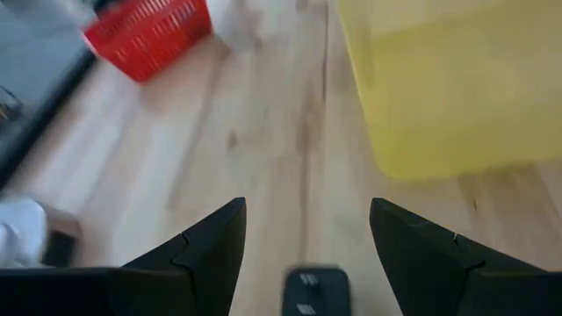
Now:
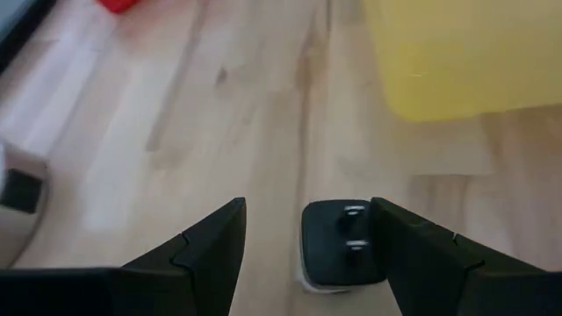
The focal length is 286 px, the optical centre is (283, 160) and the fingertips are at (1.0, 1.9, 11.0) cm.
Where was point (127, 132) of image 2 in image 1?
[149, 192]
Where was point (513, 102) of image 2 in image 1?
[487, 159]
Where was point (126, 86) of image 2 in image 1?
[149, 149]
